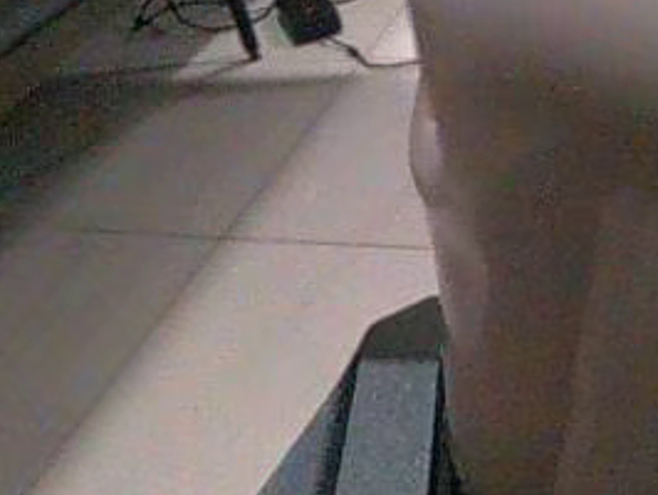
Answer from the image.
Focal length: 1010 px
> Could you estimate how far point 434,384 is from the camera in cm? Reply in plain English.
The camera is separated from point 434,384 by 6.9 cm.
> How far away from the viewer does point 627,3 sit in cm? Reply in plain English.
From the viewpoint of this photo, point 627,3 is 5.3 cm away.
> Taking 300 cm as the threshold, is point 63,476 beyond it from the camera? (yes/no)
No.
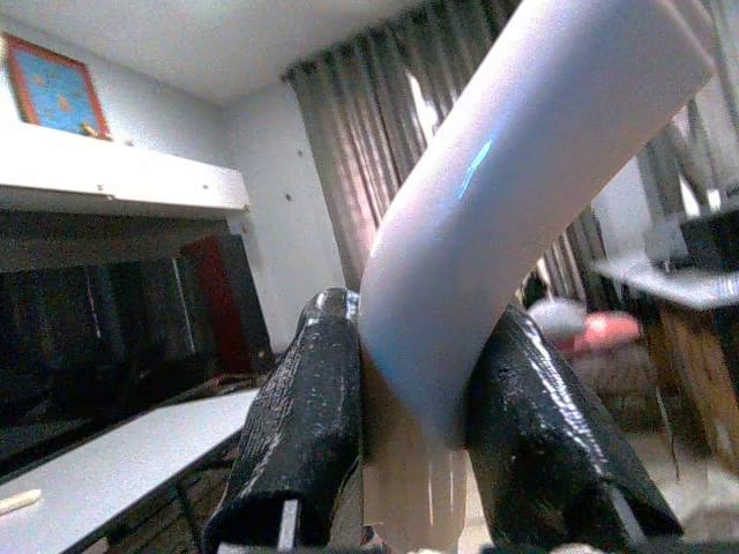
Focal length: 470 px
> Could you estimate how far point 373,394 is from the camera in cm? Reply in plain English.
The camera is separated from point 373,394 by 7.1 cm.
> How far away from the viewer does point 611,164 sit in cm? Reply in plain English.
From the viewpoint of this photo, point 611,164 is 6.4 cm away.
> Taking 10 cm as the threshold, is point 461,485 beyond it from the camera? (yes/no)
No.
